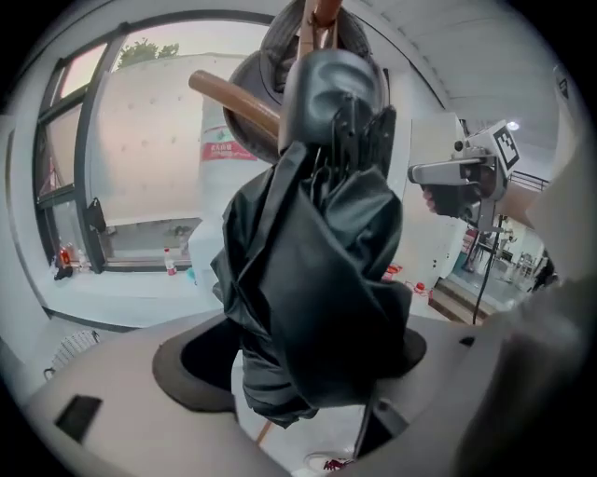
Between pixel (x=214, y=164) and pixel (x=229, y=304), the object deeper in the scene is pixel (x=214, y=164).
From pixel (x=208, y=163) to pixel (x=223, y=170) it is 5.3cm.
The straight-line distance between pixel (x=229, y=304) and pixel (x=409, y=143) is 165.6cm.
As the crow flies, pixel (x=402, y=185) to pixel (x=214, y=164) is 143.9cm.
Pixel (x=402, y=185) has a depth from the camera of 108.0cm.
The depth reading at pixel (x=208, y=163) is 34.1cm.
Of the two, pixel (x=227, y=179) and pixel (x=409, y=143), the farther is pixel (x=409, y=143).
